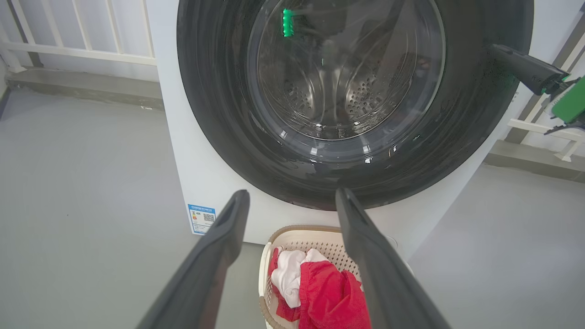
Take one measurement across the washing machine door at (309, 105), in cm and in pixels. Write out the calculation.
Actual size ~ 47.8 cm
Edges: (190, 105), (510, 105)
Size in the image = 510 - 190 = 320 px
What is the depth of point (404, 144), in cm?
38.2
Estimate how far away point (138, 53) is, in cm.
119.9
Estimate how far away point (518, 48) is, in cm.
26.4
